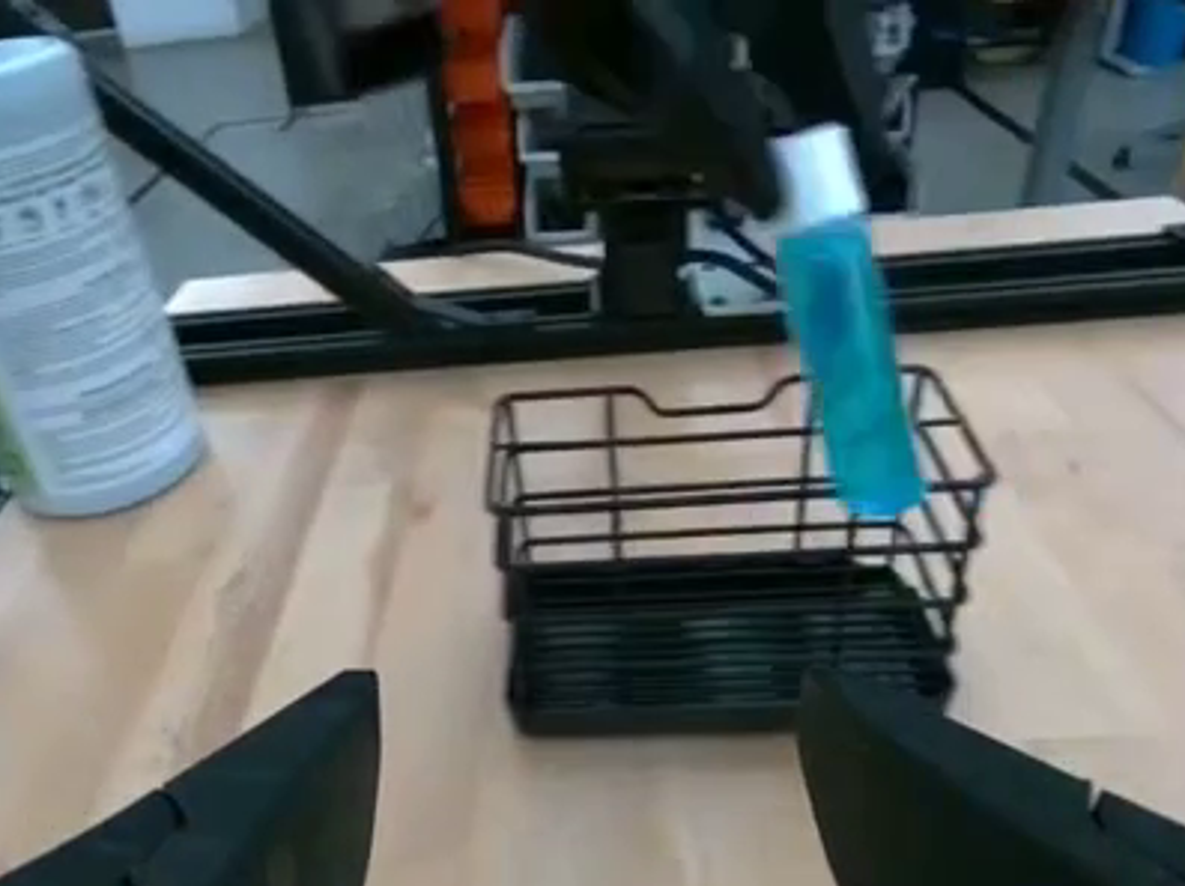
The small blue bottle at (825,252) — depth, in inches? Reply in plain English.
Relative to the camera, the small blue bottle at (825,252) sits at a depth of 8.4 inches.
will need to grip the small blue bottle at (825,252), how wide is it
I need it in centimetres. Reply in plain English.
The small blue bottle at (825,252) is roughly 2.2 centimetres across.
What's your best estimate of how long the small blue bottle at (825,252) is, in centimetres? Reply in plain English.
Measured along its longest side, the small blue bottle at (825,252) is about 9.0 centimetres.
